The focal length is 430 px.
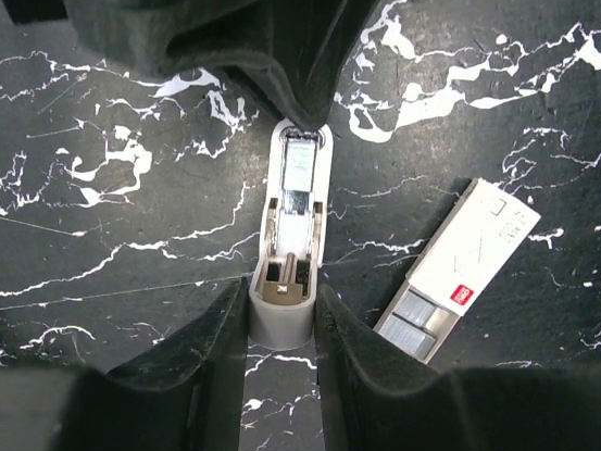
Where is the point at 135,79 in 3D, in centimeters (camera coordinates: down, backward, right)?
(-6.6, -19.2, -7.5)

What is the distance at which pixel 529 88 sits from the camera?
0.192m

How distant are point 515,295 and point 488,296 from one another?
1.3cm

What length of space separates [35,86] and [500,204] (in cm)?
21.2

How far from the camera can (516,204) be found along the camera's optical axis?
0.177 meters

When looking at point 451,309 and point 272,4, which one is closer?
point 272,4

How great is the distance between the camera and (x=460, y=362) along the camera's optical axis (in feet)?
0.689

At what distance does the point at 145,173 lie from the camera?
0.198 m

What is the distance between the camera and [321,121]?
0.552ft

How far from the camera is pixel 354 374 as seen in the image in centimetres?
7.2

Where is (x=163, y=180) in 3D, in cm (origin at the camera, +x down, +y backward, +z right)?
(-2.1, -19.8, -6.4)

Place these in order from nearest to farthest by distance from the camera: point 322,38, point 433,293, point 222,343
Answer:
1. point 222,343
2. point 322,38
3. point 433,293

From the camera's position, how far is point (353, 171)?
19.7 cm

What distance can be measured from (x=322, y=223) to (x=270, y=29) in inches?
3.65

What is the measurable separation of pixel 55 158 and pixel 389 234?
16.1 cm

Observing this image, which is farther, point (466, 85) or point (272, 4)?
point (466, 85)

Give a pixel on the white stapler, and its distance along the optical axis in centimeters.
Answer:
(292, 248), 17.6 centimeters

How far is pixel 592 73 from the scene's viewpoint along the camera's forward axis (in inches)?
7.51
